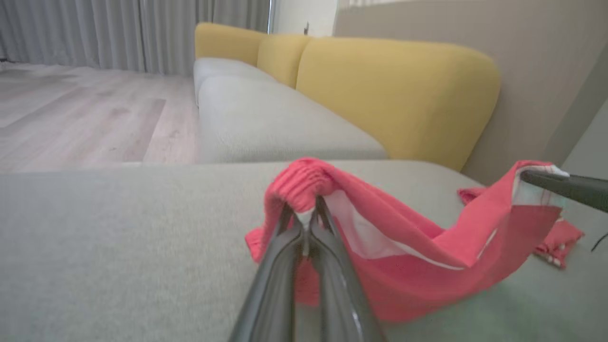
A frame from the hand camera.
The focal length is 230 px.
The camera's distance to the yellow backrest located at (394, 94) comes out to 32 inches.
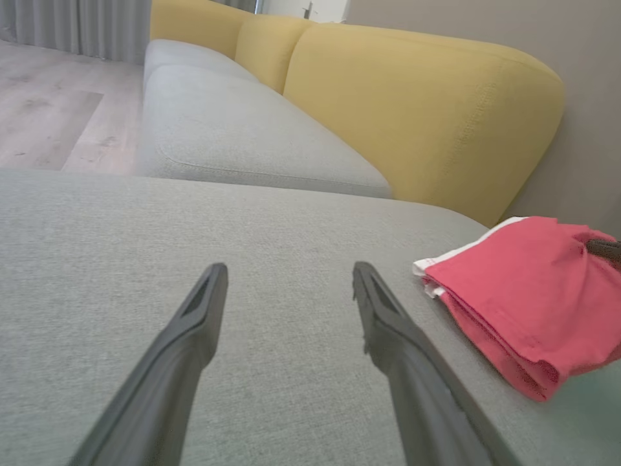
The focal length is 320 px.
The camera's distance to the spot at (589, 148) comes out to 29 inches.
